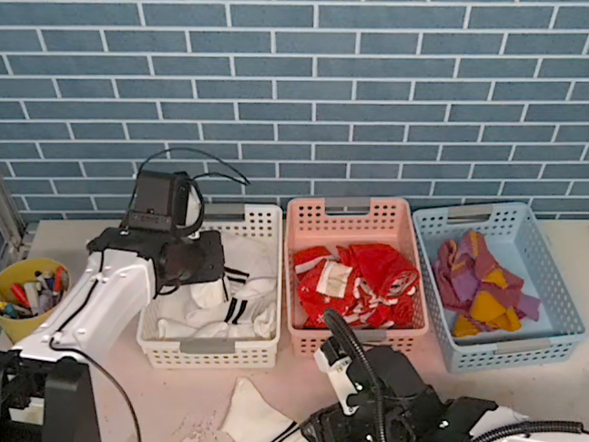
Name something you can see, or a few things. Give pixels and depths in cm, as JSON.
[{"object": "purple striped sock front", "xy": [482, 297], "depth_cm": 105.0}, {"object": "blue plastic basket", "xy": [510, 232], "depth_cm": 119.7}]
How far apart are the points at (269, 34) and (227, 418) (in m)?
0.564
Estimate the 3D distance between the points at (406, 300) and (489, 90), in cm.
35.3
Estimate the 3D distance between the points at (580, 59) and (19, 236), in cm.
101.1
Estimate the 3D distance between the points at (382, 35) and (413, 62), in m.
0.069
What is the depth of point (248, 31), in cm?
97.2
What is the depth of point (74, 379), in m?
0.523
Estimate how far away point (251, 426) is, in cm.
97.8
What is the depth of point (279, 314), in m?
1.008
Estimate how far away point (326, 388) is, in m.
1.029
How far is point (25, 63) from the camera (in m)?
1.010
